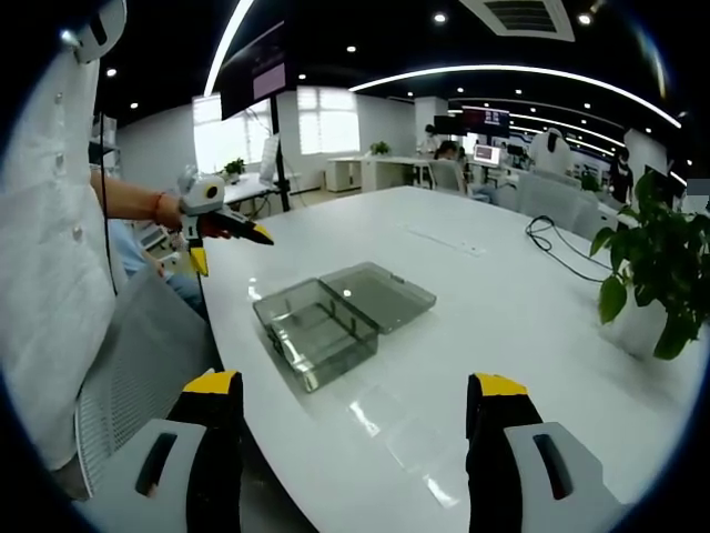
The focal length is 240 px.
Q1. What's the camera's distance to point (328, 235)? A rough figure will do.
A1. About 67 centimeters

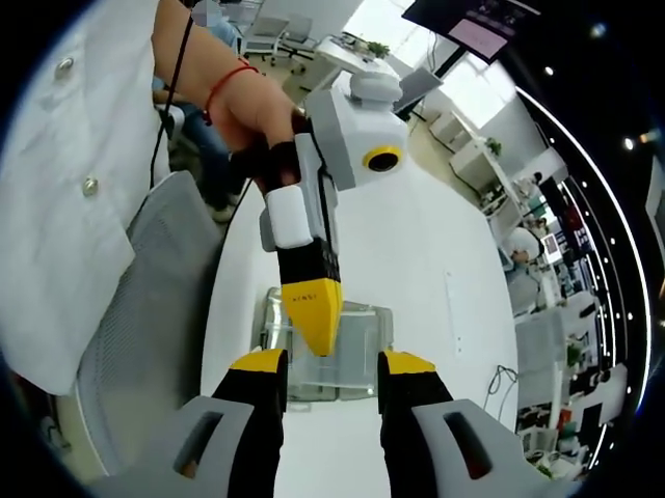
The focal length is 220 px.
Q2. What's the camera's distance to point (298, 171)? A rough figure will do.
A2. About 12 centimeters

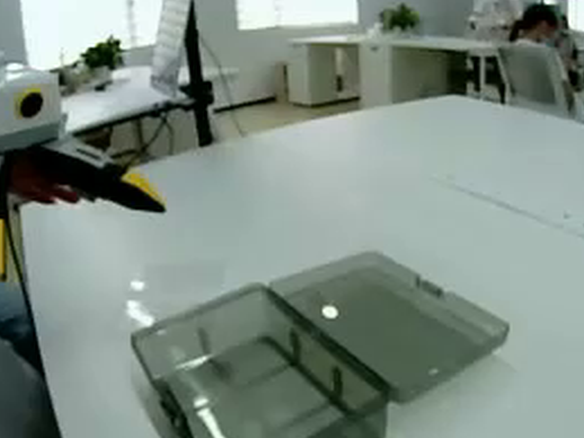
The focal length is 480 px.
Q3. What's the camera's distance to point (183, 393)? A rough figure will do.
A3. About 33 centimeters

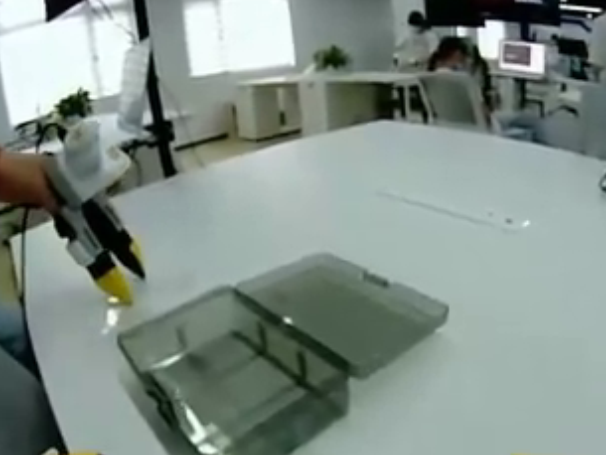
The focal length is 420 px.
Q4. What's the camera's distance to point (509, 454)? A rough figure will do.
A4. About 22 centimeters

